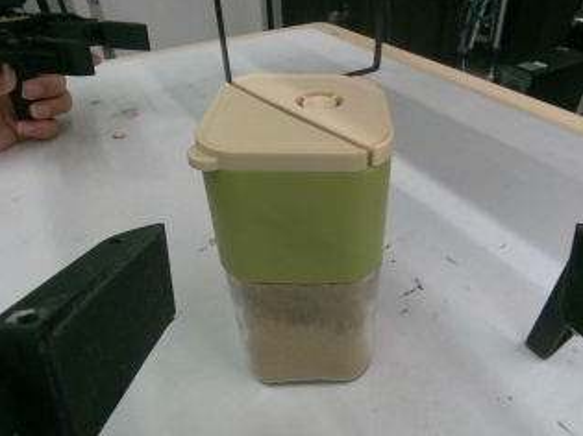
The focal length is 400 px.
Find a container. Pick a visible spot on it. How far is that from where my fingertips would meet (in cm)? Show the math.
Where the fingertips would meet: at (360, 237), depth ~ 11.2 cm
Container: at (289, 154), depth ~ 11.1 cm
Ahead = object depth - fingertip depth = 11.1 - 11.2 = -0.1 cm
Right of the fingertips ~ -2.0 cm
Down from the fingertips ~ -2.3 cm
Distance = sqrt(ahead**2 + right**2 + down**2) = sqrt((-0.1)**2 + (-2.0)**2 + (-2.3)**2) = 3.0 cm
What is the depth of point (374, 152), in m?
0.11
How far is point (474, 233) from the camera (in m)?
0.27
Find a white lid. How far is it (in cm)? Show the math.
Position in the image: (284, 122)
Edge pixels: (200, 122), (389, 122)
Apparent size = 389 - 200 = 189 px
Real size ~ 5.8 cm
Depth = focal length * real size / apparent size = 400 * 5.8 / 189 = 12.3 cm
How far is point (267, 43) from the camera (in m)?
0.60
